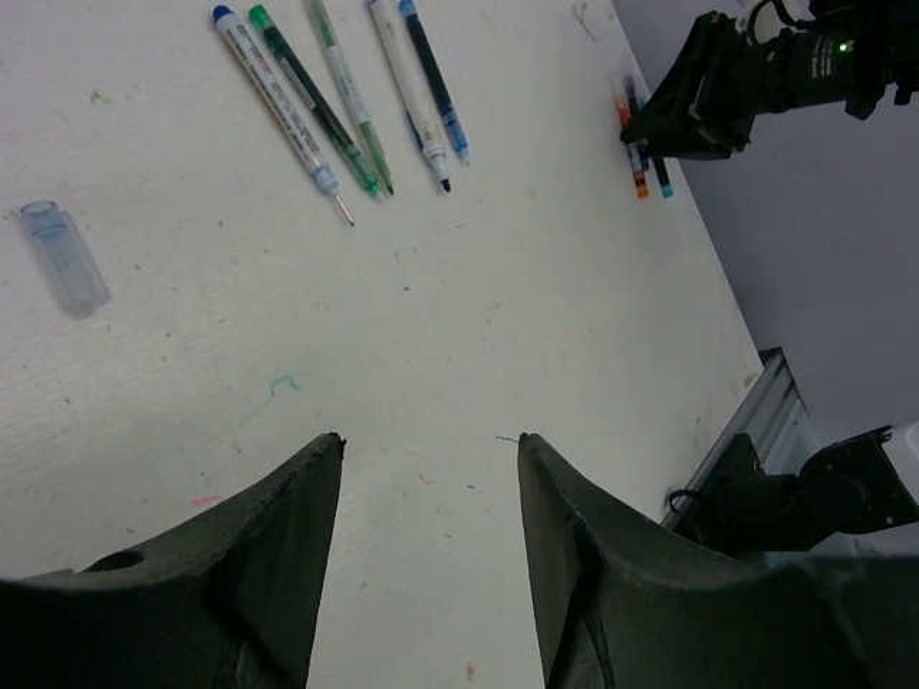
Relative to where the hand is now, is the white pen at pixel (391, 27) left or right?

From what I can see, left.

fingertips to the dark blue pen at pixel (454, 118), forward component along the tool axis only?

292mm more.

How far ahead of your fingertips is the white pen at pixel (391, 27), counting only the way the gripper faces?

Around 309mm to go.

